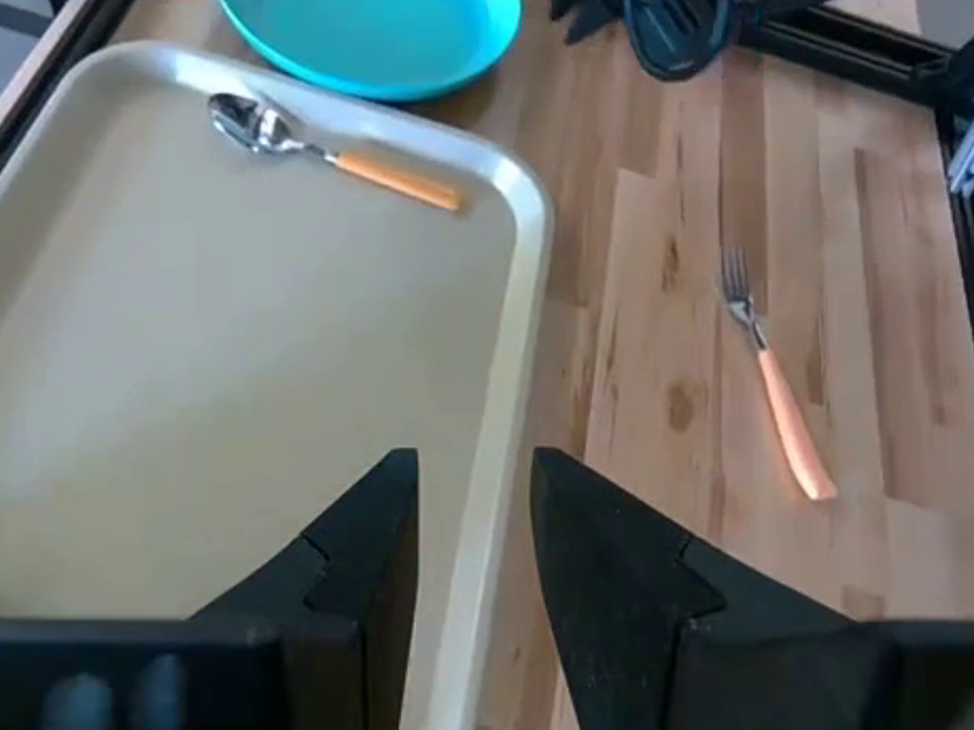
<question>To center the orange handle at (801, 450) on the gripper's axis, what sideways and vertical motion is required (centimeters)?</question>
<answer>25.2 to the right / 16.3 down</answer>
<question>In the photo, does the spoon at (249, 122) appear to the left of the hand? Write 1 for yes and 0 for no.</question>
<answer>1</answer>
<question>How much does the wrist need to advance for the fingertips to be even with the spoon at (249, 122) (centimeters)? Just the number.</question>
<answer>41.4</answer>
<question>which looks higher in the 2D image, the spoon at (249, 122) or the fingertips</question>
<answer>the spoon at (249, 122)</answer>
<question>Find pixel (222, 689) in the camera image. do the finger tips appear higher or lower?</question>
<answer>higher</answer>
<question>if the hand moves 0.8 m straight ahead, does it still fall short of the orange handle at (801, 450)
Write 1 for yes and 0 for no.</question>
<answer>0</answer>
